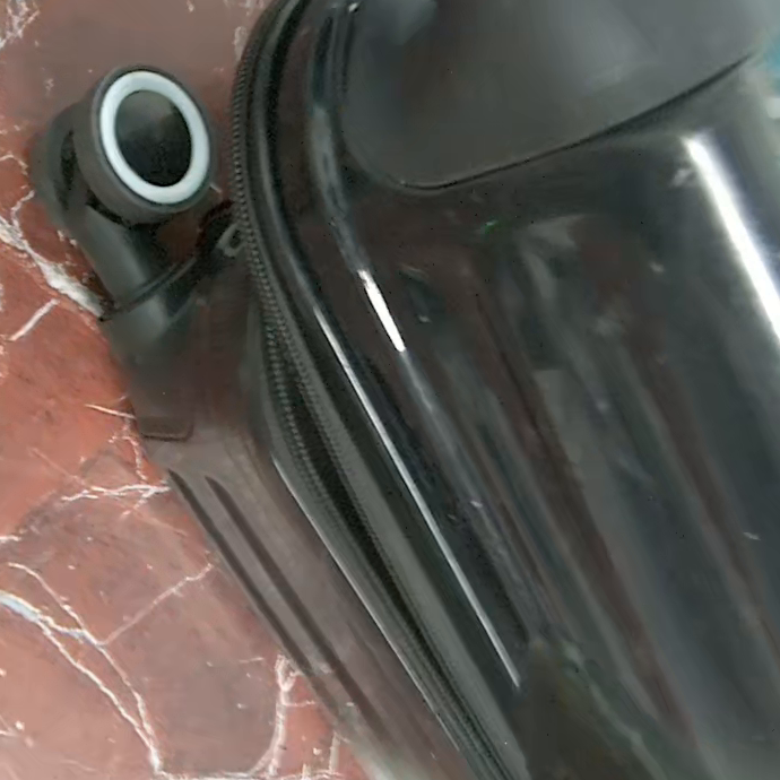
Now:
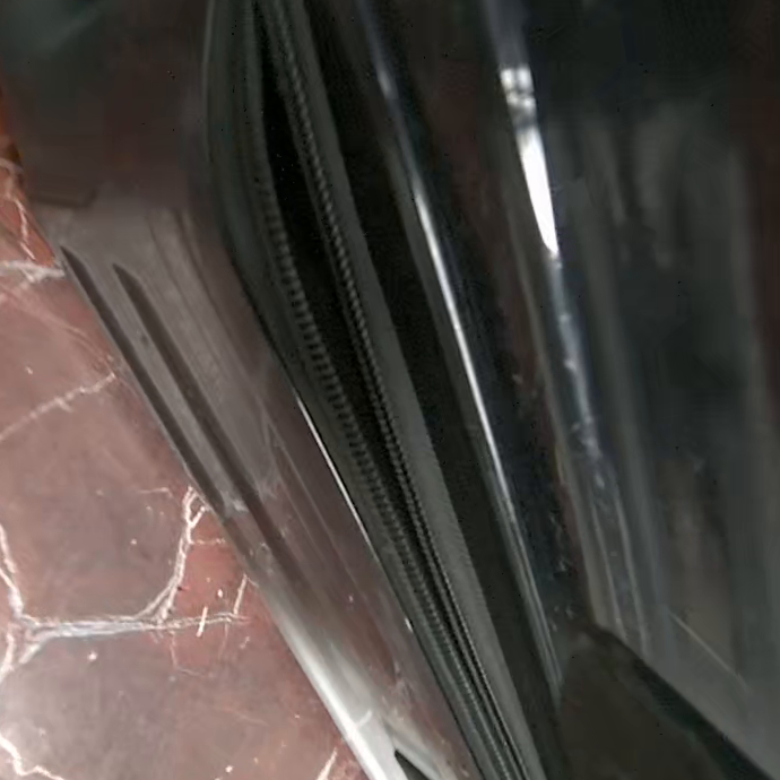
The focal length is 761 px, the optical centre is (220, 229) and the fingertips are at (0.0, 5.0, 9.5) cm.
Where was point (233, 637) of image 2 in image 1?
out of view
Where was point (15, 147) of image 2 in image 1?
[129, 402]
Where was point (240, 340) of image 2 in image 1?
[298, 525]
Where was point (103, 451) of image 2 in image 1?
[208, 629]
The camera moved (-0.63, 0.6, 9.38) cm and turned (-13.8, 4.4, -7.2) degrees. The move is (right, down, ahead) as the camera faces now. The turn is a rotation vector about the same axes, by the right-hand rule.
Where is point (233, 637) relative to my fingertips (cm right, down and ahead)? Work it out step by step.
Match in image 1: out of view, so can't triangulate
Estimated depth ≈ 27.2 cm
Right of the camera ≈ 0.5 cm
Down from the camera ≈ 13.6 cm
Offset = (right, down, depth) − fingertips = (0.5, 13.6, 27.2) − (0.0, 5.0, 9.5) = (0.5, 8.6, 17.7) cm
Between the fingers? no
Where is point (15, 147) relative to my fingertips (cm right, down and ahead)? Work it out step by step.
Match in image 1: (129, 402)
Lens distortion: small, but non-square pixels can throw off triangulation
Estimated depth ≈ 20.8 cm
Right of the camera = (x − centre x) × depth / focal length = (15 − 220) × 20.8 / 761 = -5.6 cm
Down from the camera = (y − centre y) × depth / focal length = (147 − 229) × 20.8 / 761 = -2.2 cm
Offset = (right, down, depth) − fingertips = (-5.6, -2.2, 20.8) − (0.0, 5.0, 9.5) = (-5.6, -7.2, 11.3) cm
Between the fingers? no
